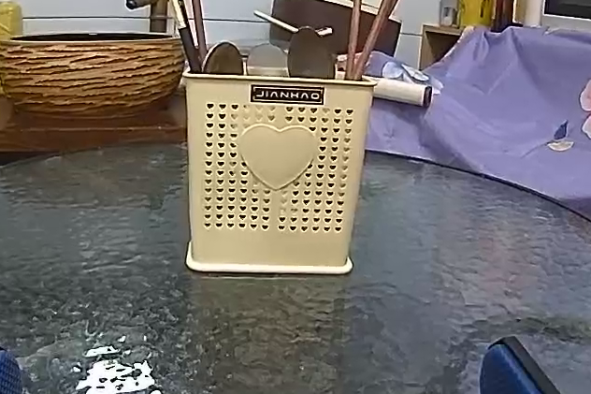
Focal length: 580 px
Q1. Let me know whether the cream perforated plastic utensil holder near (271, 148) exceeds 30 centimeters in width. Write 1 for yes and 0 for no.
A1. 0

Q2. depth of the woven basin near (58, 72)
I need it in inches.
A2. About 37.3 inches.

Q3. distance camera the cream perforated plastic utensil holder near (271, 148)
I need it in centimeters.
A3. The camera is 42.5 centimeters from the cream perforated plastic utensil holder near (271, 148).

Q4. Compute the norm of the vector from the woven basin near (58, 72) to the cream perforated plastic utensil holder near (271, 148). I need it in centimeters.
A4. It comes to 65.1 centimeters.

